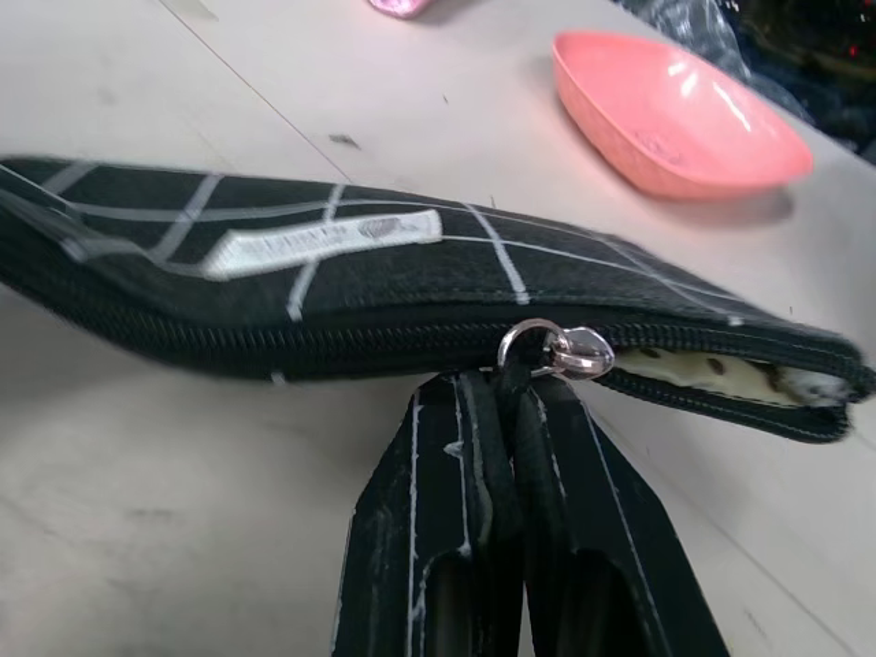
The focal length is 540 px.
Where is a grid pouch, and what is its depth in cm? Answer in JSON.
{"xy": [208, 273], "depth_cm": 9.5}
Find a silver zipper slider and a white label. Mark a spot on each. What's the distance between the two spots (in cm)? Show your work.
Silver zipper slider: pixel (579, 355), depth ~ 8.7 cm
White label: pixel (244, 252), depth ~ 10.3 cm
Offset across the image ~ 6.3 cm
Depth offset = 10.3 - 8.7 = 1.6 cm
Total distance = sqrt(offset across the image**2 + depth offset**2) = sqrt(6.3**2 + 1.6**2) = 6.5 cm
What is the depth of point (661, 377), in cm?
9.8
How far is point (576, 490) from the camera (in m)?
0.063
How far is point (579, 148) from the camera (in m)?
0.293
